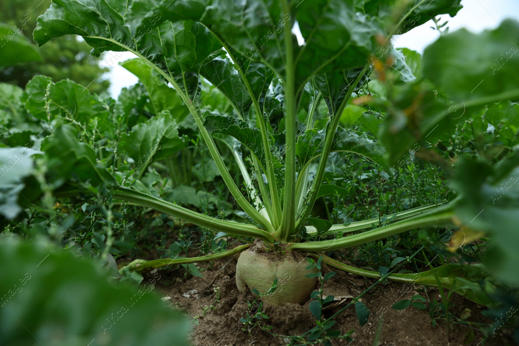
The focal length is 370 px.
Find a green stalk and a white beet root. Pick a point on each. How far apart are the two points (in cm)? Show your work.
Green stalk: at (208, 142), depth ≈ 56.2 cm
White beet root: at (272, 269), depth ≈ 50.3 cm
Gap in the image plane ≈ 20.2 cm
Depth gap = 56.2 − 50.3 = 5.9 cm
Straight-line distance = √(gap in the image plane² + depth gap²) = √(20.2² + 5.9²) = 21.0 cm
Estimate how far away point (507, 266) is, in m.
0.280
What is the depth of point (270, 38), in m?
0.382
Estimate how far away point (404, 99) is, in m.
0.313
